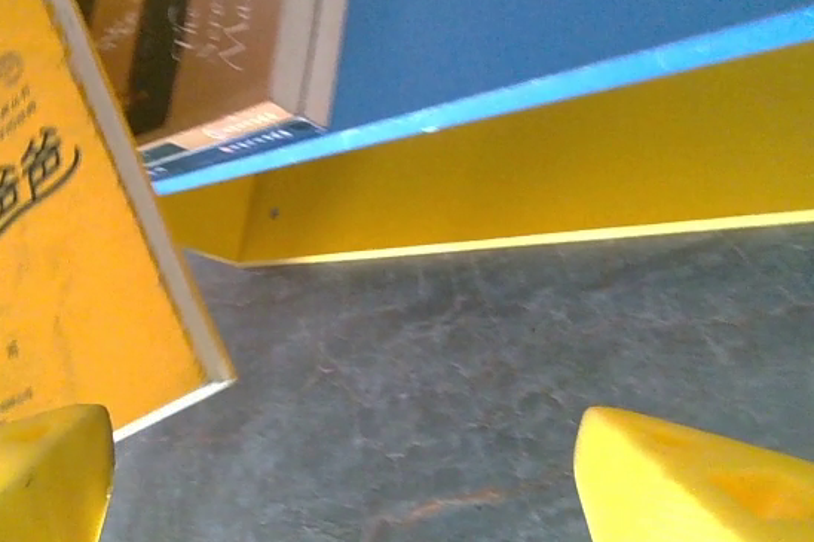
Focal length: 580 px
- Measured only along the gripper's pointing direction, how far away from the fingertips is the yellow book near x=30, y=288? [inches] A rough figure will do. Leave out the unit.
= 2
